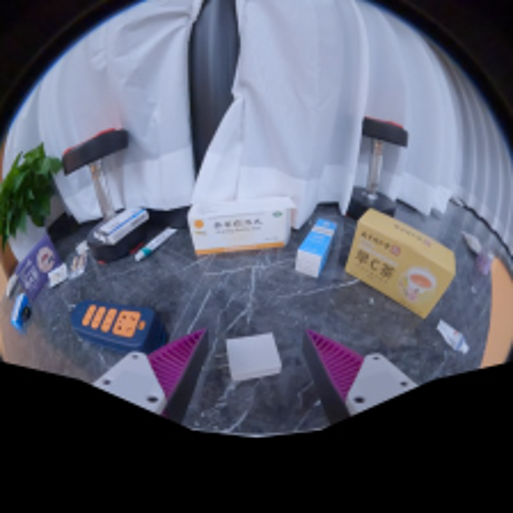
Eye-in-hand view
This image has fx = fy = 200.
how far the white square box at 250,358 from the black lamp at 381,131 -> 47.5 centimetres
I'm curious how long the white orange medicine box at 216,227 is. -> 17.2 centimetres
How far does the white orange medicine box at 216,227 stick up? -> 7.9 centimetres
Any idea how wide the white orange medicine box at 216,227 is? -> 8.1 centimetres
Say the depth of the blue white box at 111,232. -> 30.3 centimetres
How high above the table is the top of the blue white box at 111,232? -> 7.8 centimetres
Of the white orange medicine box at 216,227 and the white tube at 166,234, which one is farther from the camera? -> The white tube
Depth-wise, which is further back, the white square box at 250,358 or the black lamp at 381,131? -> The black lamp
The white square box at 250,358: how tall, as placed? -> 2.5 centimetres
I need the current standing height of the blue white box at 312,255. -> 4.2 centimetres
